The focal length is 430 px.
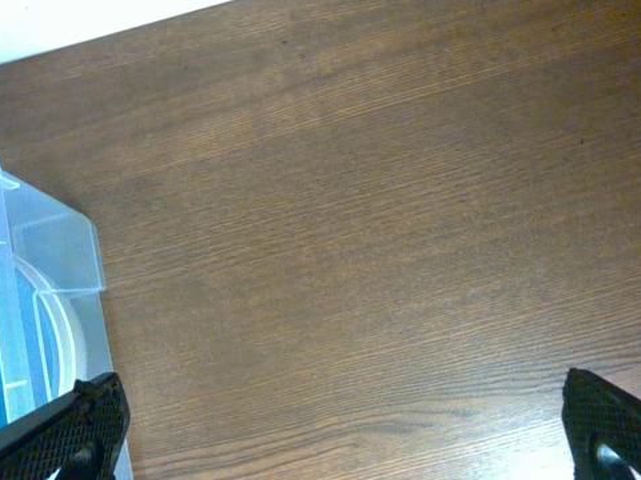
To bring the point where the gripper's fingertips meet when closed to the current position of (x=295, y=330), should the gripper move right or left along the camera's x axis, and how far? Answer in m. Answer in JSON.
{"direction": "left", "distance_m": 0.023}

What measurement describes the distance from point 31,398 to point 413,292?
10.61 inches

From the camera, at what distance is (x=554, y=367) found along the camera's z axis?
0.344 meters

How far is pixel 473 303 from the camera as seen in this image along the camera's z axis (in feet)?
1.171

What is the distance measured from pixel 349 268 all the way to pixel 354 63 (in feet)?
0.625

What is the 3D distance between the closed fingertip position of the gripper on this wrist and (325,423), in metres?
0.281

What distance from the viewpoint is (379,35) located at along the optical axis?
1.315ft

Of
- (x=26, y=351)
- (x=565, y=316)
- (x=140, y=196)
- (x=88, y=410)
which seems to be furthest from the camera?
(x=140, y=196)

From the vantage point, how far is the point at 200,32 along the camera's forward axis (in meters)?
0.415

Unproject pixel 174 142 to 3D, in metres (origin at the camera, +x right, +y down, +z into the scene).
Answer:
(-0.133, -0.090, 0.399)

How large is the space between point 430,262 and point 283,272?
0.411 ft

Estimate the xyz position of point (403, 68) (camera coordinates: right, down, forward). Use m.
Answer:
(0.077, -0.158, 0.394)

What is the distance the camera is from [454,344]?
353 millimetres

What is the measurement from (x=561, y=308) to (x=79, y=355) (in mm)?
379

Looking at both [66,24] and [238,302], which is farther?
[66,24]

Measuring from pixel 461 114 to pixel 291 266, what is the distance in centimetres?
20.3

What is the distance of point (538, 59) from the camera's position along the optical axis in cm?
38.6

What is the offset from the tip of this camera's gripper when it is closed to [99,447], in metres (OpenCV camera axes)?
(-0.048, 0.008, -0.006)

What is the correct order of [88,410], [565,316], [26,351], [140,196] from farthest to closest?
[140,196], [565,316], [26,351], [88,410]

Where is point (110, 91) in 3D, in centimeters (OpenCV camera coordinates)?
(-19.8, -14.0, 41.2)

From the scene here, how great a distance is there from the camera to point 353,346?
359 mm

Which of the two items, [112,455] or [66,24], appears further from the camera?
[66,24]

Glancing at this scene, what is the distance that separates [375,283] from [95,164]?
276mm

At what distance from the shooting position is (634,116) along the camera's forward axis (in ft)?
1.218

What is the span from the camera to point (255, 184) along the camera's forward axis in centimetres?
38.7

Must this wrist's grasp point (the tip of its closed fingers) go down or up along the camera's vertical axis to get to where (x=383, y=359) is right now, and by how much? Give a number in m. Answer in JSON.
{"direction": "down", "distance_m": 0.064}

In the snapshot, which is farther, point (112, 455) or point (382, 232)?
point (382, 232)
